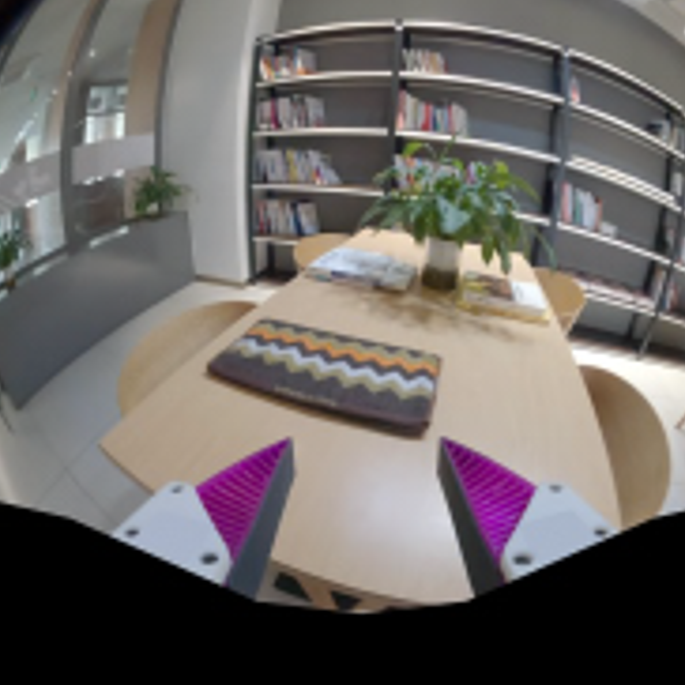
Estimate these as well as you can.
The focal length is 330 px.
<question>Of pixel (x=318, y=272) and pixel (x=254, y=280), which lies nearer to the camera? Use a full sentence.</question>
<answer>Comparing how far pixel (x=318, y=272) and pixel (x=254, y=280) are from the camera, the nearer is pixel (x=318, y=272).</answer>
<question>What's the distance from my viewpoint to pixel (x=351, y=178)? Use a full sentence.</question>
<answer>Pixel (x=351, y=178) lies at roughly 2.21 meters from the camera.</answer>
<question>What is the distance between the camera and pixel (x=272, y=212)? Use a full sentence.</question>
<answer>The camera sees pixel (x=272, y=212) at a depth of 2.37 meters.</answer>
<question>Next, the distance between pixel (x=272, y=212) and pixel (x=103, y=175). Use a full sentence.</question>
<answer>The estimated distance from pixel (x=103, y=175) to pixel (x=272, y=212) is 1.51 meters.</answer>
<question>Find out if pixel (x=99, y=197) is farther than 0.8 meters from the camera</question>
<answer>Yes.</answer>
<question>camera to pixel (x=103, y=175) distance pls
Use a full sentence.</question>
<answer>The distance from the camera to pixel (x=103, y=175) comes out to 1.79 meters.</answer>
